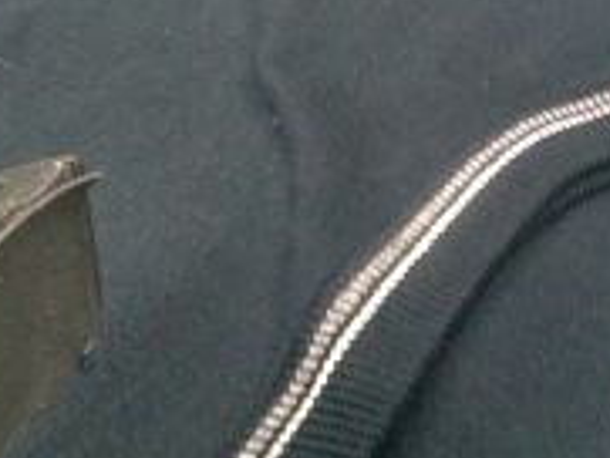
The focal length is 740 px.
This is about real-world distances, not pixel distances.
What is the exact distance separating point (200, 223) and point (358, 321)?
0.051 metres

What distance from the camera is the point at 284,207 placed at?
18.3 centimetres

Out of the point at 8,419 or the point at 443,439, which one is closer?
the point at 8,419

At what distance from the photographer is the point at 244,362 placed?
0.158 m

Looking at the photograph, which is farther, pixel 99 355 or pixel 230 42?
pixel 230 42

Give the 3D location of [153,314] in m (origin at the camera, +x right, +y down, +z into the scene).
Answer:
(-0.032, 0.018, 0.168)

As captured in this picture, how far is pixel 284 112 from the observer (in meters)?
0.206

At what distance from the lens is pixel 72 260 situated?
0.090 meters

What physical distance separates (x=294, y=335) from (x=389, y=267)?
2.5cm

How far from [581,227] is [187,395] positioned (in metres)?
0.095

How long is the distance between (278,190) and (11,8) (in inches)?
5.47

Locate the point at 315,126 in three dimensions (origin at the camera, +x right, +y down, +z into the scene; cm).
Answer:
(0.3, -2.8, 20.0)

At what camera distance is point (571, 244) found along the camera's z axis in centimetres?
16.4

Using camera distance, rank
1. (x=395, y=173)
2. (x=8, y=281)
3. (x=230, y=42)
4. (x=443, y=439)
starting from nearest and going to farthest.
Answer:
(x=8, y=281) → (x=443, y=439) → (x=395, y=173) → (x=230, y=42)

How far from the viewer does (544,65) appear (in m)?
0.204

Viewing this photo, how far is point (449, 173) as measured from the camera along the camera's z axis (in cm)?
18.0

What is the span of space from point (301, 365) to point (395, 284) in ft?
0.087

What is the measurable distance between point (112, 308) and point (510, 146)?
0.103 metres

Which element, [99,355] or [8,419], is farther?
[99,355]

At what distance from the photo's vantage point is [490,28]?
8.59 inches

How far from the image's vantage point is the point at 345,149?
19.2cm

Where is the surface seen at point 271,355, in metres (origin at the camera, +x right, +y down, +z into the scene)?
(-0.006, 0.026, 0.158)

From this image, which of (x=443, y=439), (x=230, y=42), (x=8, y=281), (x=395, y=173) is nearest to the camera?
(x=8, y=281)
